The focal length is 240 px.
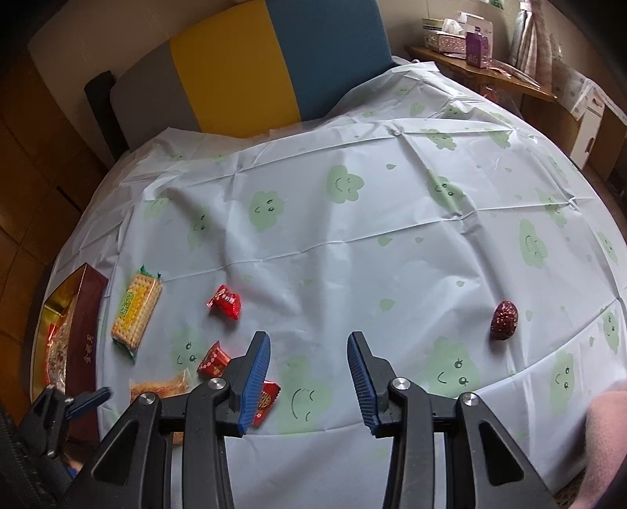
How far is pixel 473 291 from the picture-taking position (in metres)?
0.174

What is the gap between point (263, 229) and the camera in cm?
25.9

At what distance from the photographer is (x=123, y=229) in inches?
12.72

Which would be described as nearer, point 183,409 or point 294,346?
point 183,409

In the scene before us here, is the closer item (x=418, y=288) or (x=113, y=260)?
(x=418, y=288)

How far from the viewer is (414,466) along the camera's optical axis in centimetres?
4.0

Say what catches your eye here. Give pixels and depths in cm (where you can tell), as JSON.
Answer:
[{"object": "gold snack box", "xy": [84, 329]}, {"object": "dark red date", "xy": [504, 320], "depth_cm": 13.9}, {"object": "biscuit pack", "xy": [135, 309], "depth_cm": 22.3}]

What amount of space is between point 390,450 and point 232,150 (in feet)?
2.703

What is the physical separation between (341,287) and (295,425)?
12.0 cm

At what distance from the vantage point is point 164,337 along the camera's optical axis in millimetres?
218

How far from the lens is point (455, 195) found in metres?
0.224

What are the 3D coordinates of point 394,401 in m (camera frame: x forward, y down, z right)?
(0.070, 0.044, 0.030)

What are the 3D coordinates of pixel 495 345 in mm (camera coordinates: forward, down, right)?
(147, 60, 154)

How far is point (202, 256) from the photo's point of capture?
0.260m

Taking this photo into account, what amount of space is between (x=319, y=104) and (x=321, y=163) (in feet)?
1.931

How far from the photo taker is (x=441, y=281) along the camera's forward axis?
0.612ft

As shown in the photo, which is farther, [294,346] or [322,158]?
[322,158]

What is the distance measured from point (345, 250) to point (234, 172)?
0.220m
